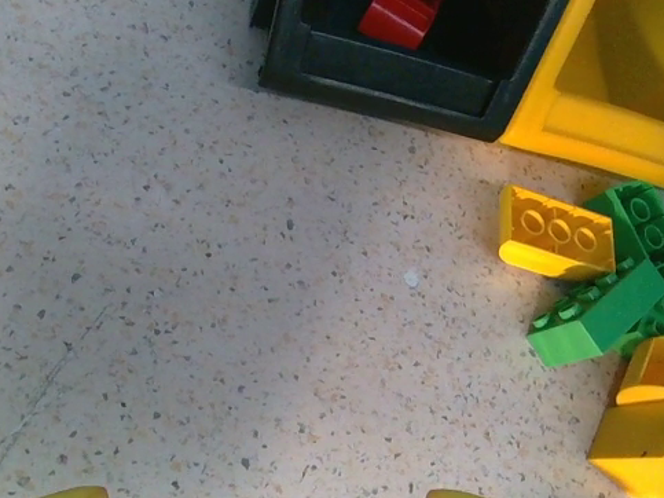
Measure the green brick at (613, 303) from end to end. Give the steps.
True size ≈ 7.0 cm
Edges: (540, 355), (658, 272)
Size in the image = √((658 - 540)² + (355 - 272)²) = 144 px
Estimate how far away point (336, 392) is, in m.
0.226
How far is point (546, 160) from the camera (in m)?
0.303
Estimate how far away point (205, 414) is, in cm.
20.7
